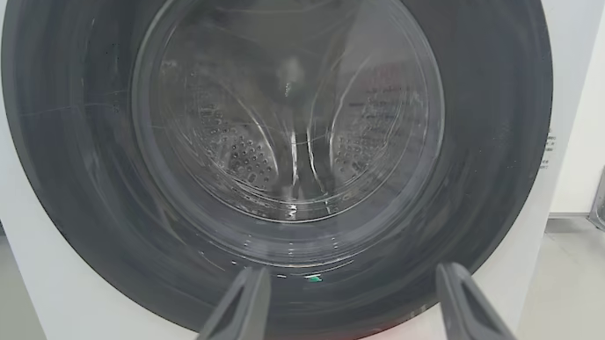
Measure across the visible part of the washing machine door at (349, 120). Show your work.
Real size ≈ 38.1 cm
Edge pixels: (8, 120), (548, 120)
Size in pixels = 548 - 8 = 540 px
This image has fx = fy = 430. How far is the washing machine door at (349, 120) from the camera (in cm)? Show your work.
Distance = focal length · real size / size in pixels = 430 · 38.1 / 540 = 30.3 cm
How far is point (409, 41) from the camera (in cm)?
35.1
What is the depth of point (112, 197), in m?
0.327
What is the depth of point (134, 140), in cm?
33.0
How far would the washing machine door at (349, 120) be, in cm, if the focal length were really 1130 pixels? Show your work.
Distance = focal length · real size / size in pixels = 1130 · 38.1 / 540 = 79.7 cm
